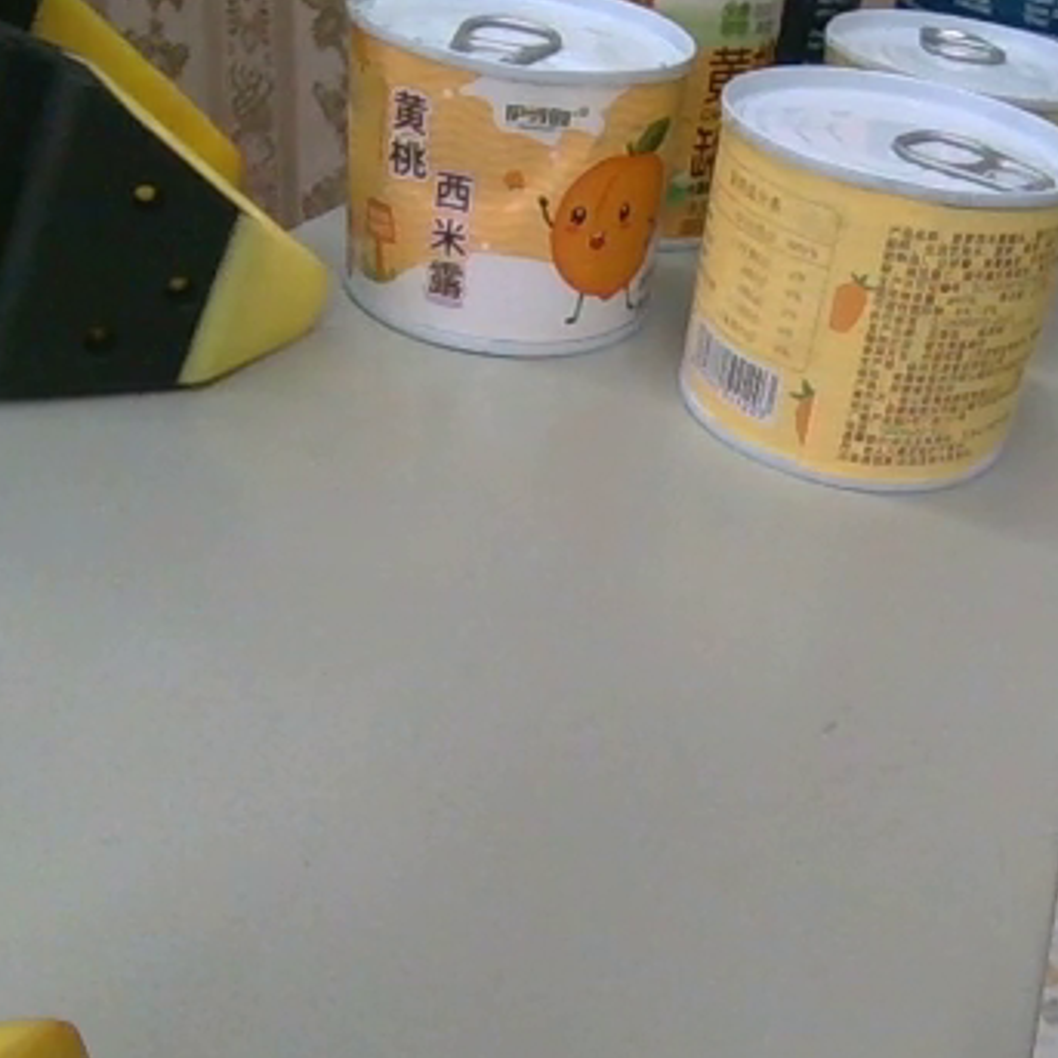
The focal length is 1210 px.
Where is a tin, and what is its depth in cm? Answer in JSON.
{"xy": [510, 97], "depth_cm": 23.5}
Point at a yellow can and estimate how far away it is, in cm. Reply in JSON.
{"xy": [896, 214], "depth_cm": 21.2}
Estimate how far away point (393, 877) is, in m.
0.152
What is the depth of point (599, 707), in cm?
18.3
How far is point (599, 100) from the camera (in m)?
0.239
